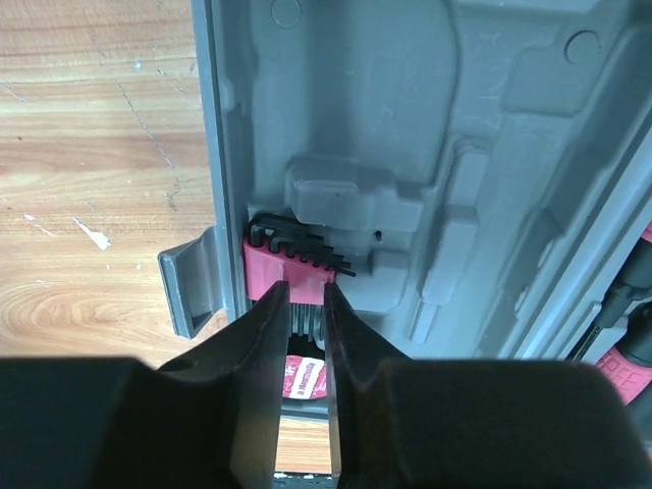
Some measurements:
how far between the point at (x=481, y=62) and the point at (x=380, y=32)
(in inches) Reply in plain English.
In the real scene, the point at (x=481, y=62) and the point at (x=380, y=32) are separated by 1.2 inches, point to point.

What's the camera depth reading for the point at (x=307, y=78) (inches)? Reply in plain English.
The point at (x=307, y=78) is at a depth of 4.7 inches.

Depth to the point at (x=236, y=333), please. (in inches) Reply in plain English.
The depth of the point at (x=236, y=333) is 3.8 inches.

